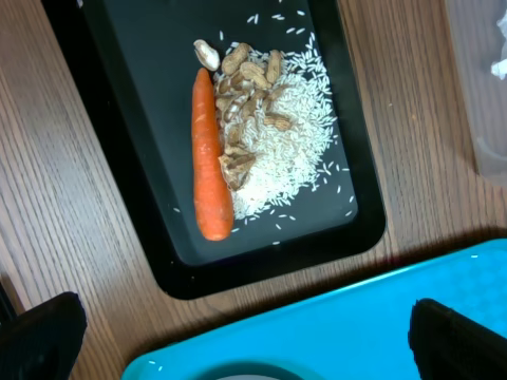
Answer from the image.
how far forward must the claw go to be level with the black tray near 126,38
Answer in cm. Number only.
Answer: 22.1
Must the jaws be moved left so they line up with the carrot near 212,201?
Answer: Yes.
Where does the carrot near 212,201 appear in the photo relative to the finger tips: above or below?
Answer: Above.
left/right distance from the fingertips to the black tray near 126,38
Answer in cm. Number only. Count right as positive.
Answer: -9.6
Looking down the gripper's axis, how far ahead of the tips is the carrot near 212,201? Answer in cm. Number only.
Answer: 16.6
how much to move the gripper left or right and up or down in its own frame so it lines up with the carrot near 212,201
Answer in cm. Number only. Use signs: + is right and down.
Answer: [-2.8, 5.3]
